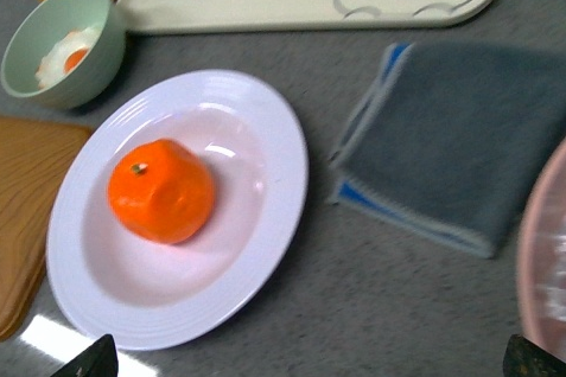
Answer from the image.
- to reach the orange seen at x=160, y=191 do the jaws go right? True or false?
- false
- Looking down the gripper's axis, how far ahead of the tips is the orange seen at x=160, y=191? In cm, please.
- about 21.9 centimeters
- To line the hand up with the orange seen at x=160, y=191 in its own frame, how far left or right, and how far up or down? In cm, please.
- 7.8 centimeters left; 6.1 centimeters down
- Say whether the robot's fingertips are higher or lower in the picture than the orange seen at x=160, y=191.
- lower
